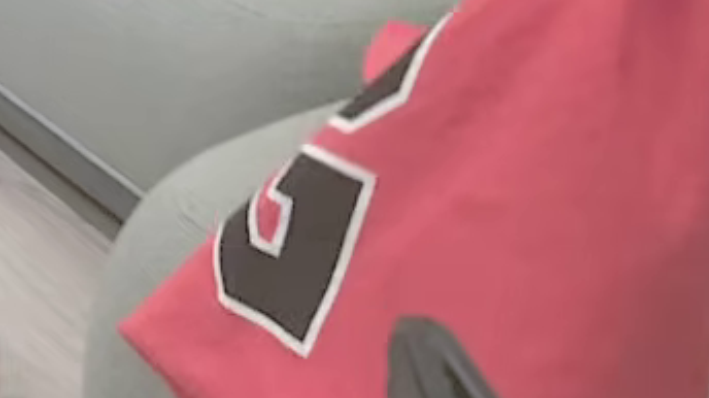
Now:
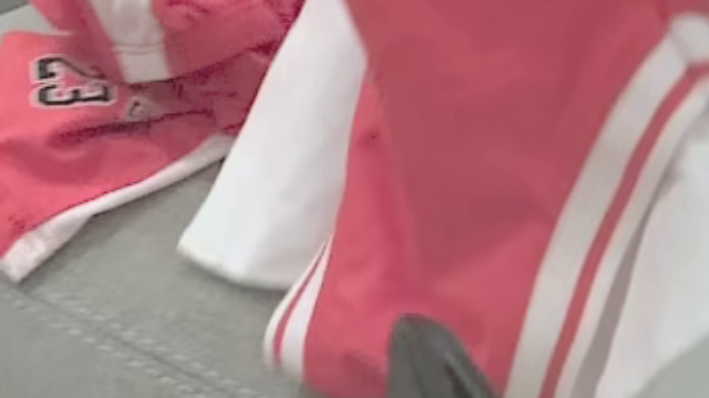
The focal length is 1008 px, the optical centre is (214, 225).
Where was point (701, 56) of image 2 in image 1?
moved
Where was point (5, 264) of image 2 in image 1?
hidden
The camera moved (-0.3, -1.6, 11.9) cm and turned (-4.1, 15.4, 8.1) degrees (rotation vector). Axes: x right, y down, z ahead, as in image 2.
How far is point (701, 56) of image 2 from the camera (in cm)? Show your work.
In image 1: it moved, so can't triangulate
Depth ≈ 20.7 cm
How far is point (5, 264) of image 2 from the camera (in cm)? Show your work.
In image 1: hidden, so can't triangulate
Depth ≈ 38.2 cm
